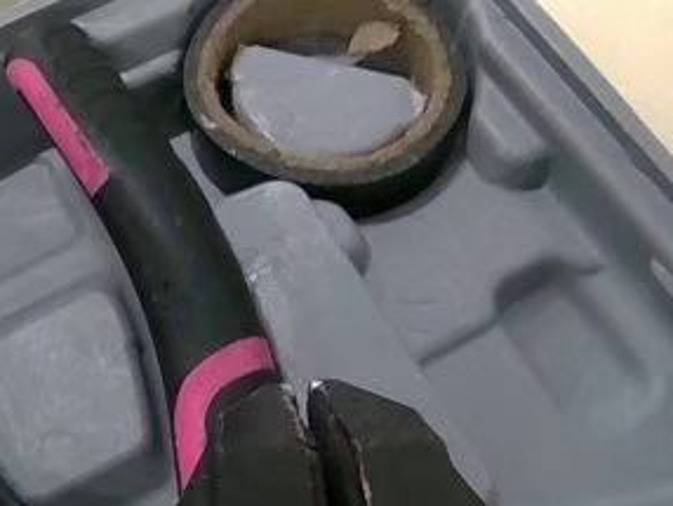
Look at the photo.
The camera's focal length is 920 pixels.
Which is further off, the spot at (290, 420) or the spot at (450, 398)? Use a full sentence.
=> Looking at the spot at (290, 420) and the spot at (450, 398), the one further back is the spot at (450, 398).
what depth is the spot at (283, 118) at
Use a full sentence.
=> The spot at (283, 118) is at a depth of 0.140 m.
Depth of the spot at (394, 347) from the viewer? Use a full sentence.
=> The depth at the spot at (394, 347) is 0.120 m.
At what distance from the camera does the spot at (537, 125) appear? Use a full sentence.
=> The spot at (537, 125) is at a depth of 0.137 m.
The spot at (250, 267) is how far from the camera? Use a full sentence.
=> The distance from the camera to the spot at (250, 267) comes out to 0.125 m.
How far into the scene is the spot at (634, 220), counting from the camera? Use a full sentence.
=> The spot at (634, 220) has a depth from the camera of 0.127 m.
